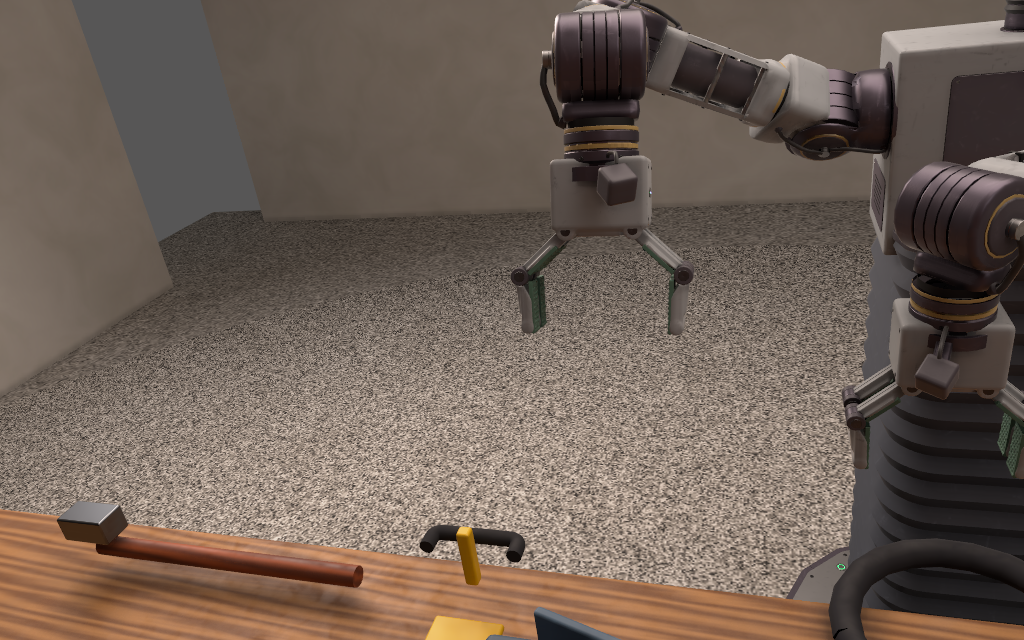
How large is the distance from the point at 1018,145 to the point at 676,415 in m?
1.935

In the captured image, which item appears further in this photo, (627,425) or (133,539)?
(627,425)

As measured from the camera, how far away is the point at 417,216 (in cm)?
552.5

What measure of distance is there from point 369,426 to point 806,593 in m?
1.845

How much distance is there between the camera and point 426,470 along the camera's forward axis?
2.767 meters

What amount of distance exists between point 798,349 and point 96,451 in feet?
9.667

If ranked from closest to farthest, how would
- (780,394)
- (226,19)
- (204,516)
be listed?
1. (204,516)
2. (780,394)
3. (226,19)

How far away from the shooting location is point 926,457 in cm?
119.0

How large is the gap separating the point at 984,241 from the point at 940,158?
22.94 inches

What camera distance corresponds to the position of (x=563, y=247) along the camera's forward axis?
0.683 meters

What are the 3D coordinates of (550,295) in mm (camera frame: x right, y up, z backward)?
(200, 127, -3987)

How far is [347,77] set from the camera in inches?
204.27

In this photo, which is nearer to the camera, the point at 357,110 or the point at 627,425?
the point at 627,425

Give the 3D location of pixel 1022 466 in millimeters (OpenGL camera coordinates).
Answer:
(432, -124, -648)

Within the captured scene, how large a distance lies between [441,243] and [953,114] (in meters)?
4.050

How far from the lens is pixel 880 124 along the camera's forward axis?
42.01 inches

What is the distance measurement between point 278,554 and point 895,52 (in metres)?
1.201

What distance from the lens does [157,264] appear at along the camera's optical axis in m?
4.746

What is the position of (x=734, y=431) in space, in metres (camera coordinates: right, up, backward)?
(0.792, -0.397, -2.730)

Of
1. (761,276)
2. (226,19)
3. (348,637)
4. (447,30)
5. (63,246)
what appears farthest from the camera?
(226,19)

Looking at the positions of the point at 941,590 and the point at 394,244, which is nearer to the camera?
the point at 941,590

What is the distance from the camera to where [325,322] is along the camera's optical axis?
159.90 inches

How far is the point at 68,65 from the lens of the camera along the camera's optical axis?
4.126 meters
